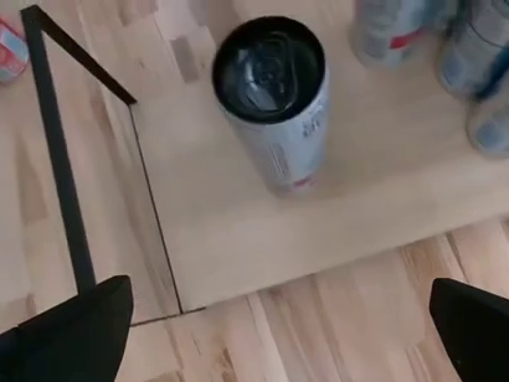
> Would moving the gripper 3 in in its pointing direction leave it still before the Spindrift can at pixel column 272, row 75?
Yes.
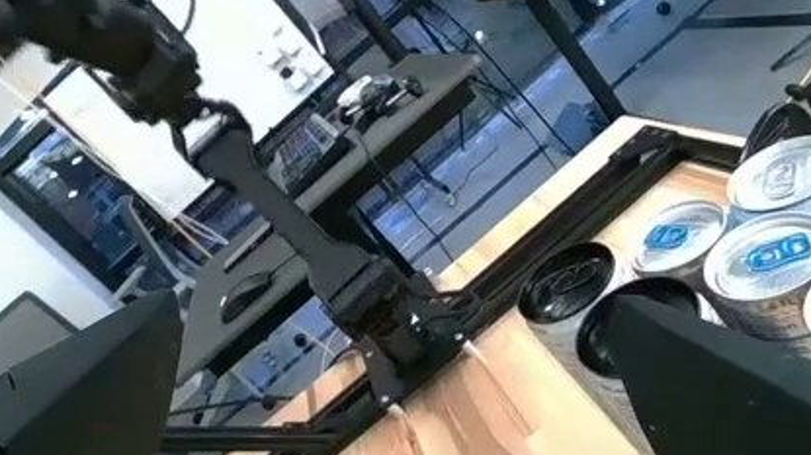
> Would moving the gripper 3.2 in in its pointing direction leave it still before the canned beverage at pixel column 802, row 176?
Yes.
